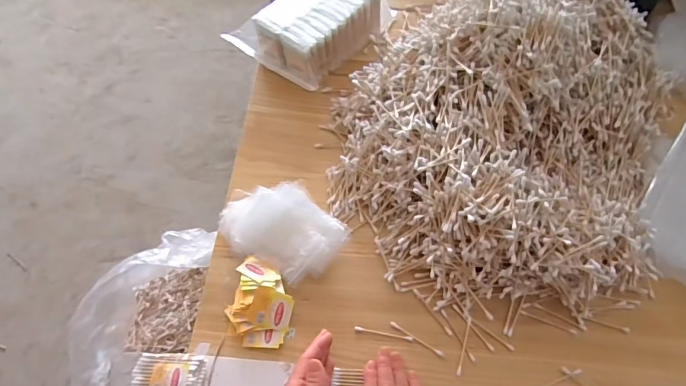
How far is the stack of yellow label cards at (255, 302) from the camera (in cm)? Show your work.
Edge pixels: (256, 258), (256, 349)
True size ≈ 10.6 cm
Apparent size = 349 - 258 = 91 px
Focal length ≈ 430 px
Distance = focal length * true size / apparent size = 430 * 10.6 / 91 = 50.1 cm
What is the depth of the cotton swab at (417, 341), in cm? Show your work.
Edge pixels: (390, 323), (444, 357)
True size ≈ 7.5 cm
Apparent size = sqrt((444 - 390)^2 + (357 - 323)^2) = 64 px
Distance = focal length * true size / apparent size = 430 * 7.5 / 64 = 50.4 cm
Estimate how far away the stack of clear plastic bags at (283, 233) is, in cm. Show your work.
Edge pixels: (239, 199), (322, 273)
True size ≈ 14.0 cm
Apparent size = sqrt((322 - 239)^2 + (273 - 199)^2) = 111 px
Distance = focal length * true size / apparent size = 430 * 14.0 / 111 = 54.2 cm
